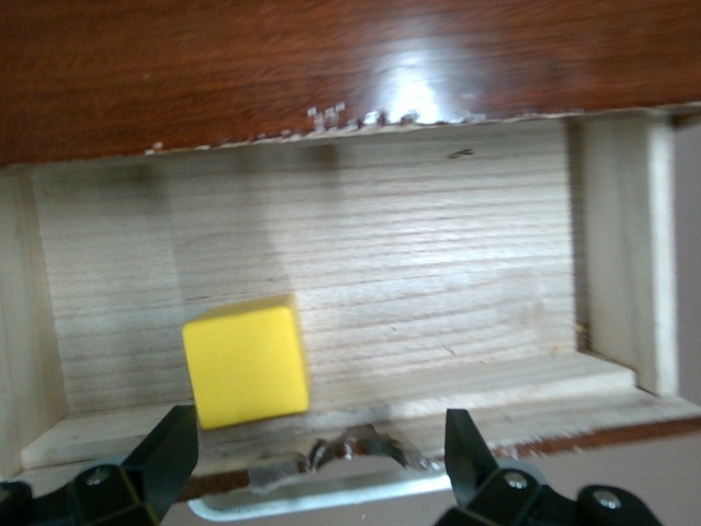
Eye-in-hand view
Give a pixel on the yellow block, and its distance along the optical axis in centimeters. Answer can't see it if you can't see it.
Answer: (x=246, y=365), 19.0 cm
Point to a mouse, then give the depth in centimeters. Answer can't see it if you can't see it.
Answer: can't see it
